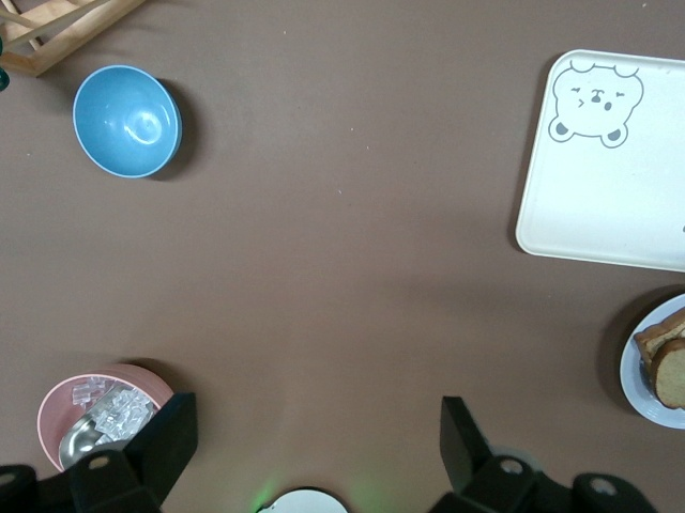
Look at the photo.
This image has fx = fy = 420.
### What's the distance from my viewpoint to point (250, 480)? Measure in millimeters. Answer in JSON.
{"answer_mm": 700}

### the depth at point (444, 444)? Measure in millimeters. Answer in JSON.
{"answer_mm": 146}

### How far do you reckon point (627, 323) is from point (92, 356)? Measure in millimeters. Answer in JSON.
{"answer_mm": 826}

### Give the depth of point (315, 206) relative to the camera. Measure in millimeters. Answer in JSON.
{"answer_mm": 586}

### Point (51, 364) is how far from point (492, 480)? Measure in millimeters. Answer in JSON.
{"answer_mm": 766}

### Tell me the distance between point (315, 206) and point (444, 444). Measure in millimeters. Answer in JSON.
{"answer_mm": 469}

